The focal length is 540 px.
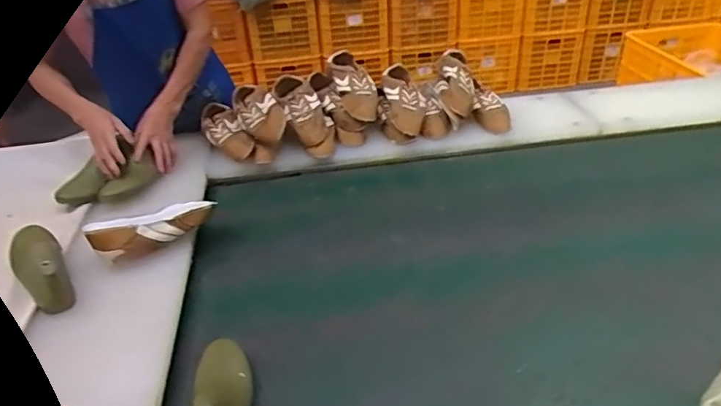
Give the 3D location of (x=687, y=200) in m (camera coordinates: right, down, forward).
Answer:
(0.706, -0.006, 1.175)

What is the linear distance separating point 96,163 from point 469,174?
838 millimetres

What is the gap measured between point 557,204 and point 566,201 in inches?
0.83

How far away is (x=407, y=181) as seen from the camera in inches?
51.28

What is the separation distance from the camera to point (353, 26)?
9.277 ft

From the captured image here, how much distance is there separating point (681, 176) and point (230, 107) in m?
1.058

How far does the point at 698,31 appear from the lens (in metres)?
2.195

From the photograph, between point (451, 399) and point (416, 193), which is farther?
point (416, 193)

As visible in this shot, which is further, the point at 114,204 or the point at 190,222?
the point at 114,204

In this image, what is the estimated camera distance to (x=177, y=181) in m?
1.264

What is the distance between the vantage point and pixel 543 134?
55.62 inches

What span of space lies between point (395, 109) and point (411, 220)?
1.105 feet

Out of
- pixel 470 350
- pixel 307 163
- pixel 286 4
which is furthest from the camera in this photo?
pixel 286 4

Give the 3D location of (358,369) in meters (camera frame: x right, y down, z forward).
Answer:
(-0.003, 0.263, 0.857)

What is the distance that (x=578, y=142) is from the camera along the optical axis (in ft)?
4.568

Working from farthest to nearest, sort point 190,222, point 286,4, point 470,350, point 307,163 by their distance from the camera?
point 286,4 > point 307,163 > point 190,222 > point 470,350

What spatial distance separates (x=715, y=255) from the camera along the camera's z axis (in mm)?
1086

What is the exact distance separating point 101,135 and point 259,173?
35.8 cm

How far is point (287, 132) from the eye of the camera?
1310 millimetres

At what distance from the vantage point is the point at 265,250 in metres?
1.138

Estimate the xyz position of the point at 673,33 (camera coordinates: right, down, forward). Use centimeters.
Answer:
(127.8, -69.2, 221.8)

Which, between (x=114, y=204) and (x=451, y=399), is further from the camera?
(x=114, y=204)

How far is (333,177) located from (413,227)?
263 millimetres
